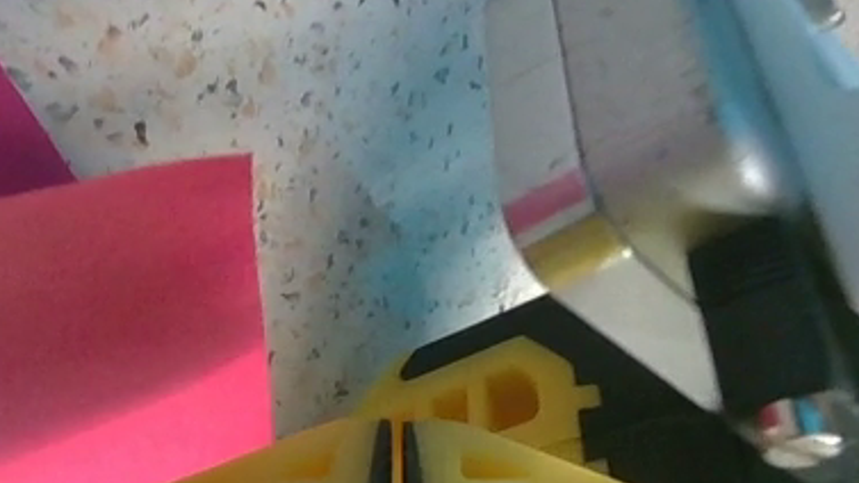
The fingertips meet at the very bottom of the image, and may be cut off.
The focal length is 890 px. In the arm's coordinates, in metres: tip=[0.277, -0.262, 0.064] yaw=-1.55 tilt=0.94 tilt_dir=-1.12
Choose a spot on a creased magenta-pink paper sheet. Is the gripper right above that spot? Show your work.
Creased magenta-pink paper sheet: at (53, 345)
Spot straight below the gripper: (142, 360)
Offset right in the picture ≈ -0.013 m
Offset up in the picture ≈ 0.005 m
Picture right, in the arm's axes = (cos(yaw), sin(yaw)) = (cos(-1.55), sin(-1.55)) = (0.021, -1.000)
Picture up, in the arm's axes = (-sin(yaw), cos(yaw)) = (1.000, 0.021)
Move = offset right × picture right + offset up × picture up = -0.013 × (0.021, -1.000) + 0.005 × (1.000, 0.021) = (0.005, 0.013) m
Target = tip + move = (0.277, -0.262) + (0.005, 0.013) = (0.282, -0.249) m
Length of the move = √(0.005² + 0.013²) = 0.014 m
Lined up (within 0.02 m)? 0.014 < 0.02, so yes
